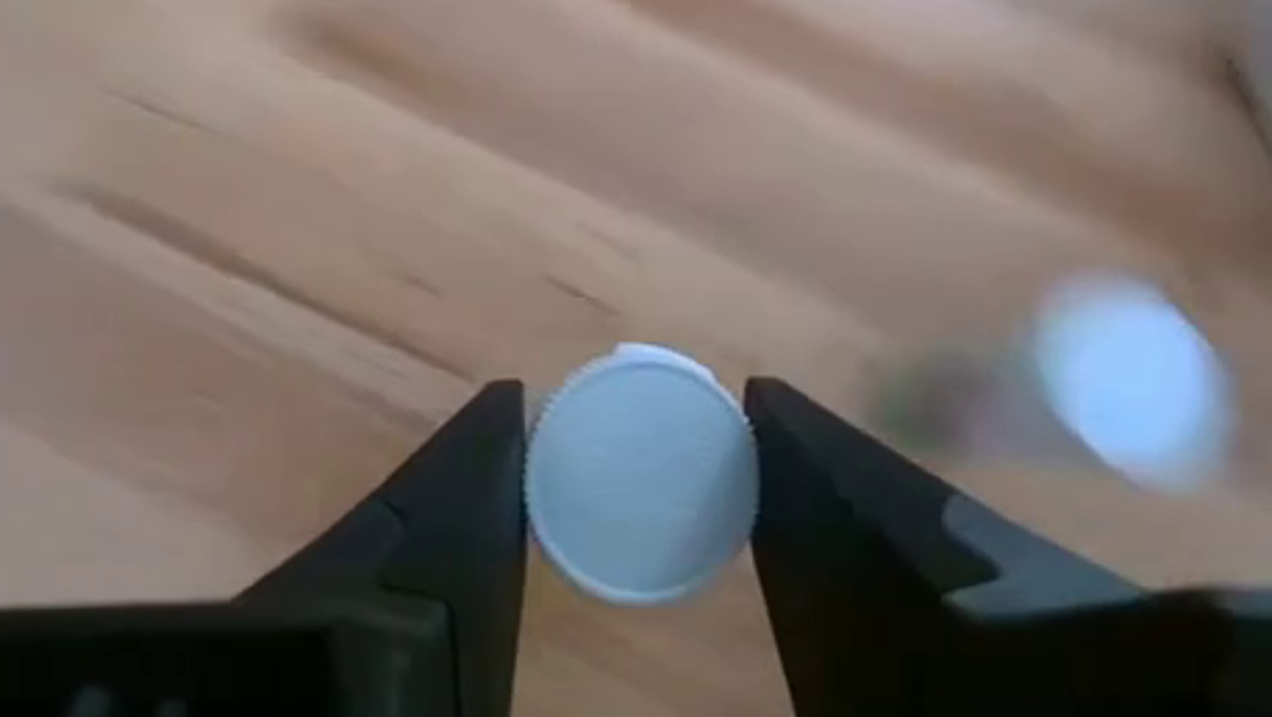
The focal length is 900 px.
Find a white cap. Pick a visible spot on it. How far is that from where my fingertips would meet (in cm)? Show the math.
Where the fingertips would meet: at (649, 417), depth ≈ 10.9 cm
White cap: at (642, 454), depth ≈ 9.2 cm
Ahead = object depth - fingertip depth = 9.2 - 10.9 = -1.7 cm
Right of the fingertips ≈ -0.2 cm
Down from the fingertips ≈ 0.1 cm
Distance = √(ahead² + right² + down²) = √((-1.7)² + (-0.2)² + 0.1²) = 1.7 cm
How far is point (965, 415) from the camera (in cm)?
19.3
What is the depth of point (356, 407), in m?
0.18
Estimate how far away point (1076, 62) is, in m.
0.21
